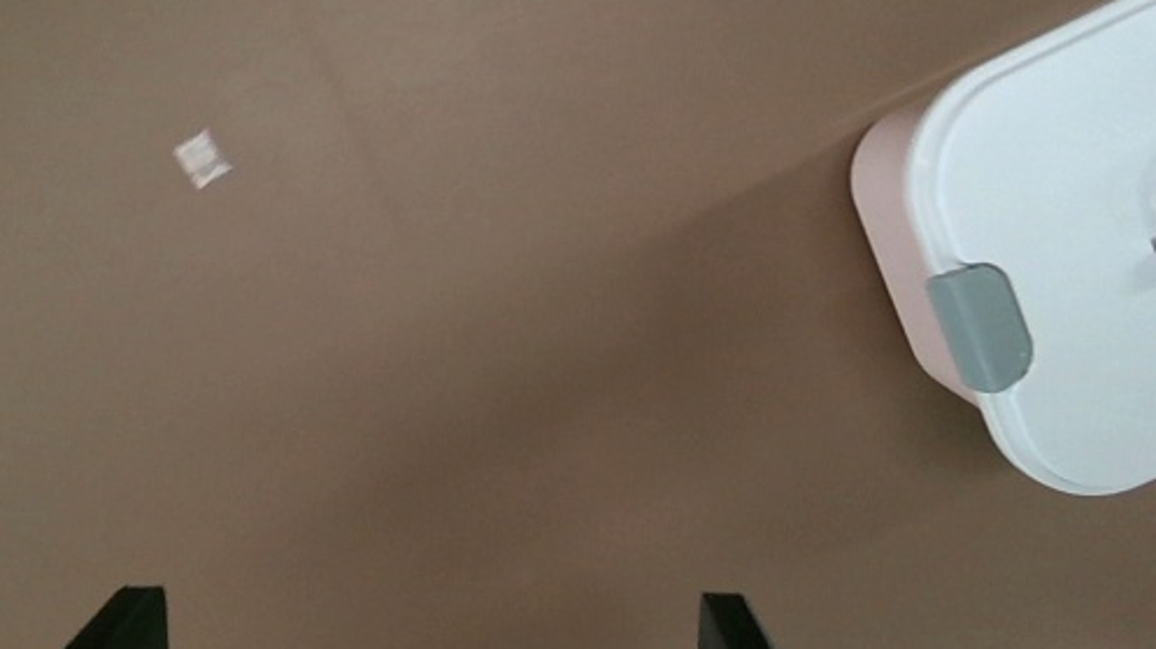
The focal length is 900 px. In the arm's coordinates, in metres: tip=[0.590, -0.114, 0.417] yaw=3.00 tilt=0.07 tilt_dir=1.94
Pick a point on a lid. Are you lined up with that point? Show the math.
Lid: at (1068, 175)
Going straight down, the gripper lands at: (454, 271)
Gap right in the picture ≈ 0.307 m
Gap up in the picture ≈ 0.063 m
Picture right, in the arm's axes = (cos(yaw), sin(yaw)) = (cos(3.00), sin(3.00)) = (-0.990, 0.141)
Picture up, in the arm's axes = (-sin(yaw), cos(yaw)) = (-0.141, -0.990)
Move = gap right × picture right + gap up × picture up = 0.307 × (-0.990, 0.141) + 0.063 × (-0.141, -0.990) = (-0.313, -0.019) m
Target = tip + move = (0.590, -0.114) + (-0.313, -0.019) = (0.277, -0.133) m
Length of the move = √((-0.313)² + (-0.019)²) = 0.314 m
Lined up (within 0.02 m)? 0.314 ≥ 0.02, so no
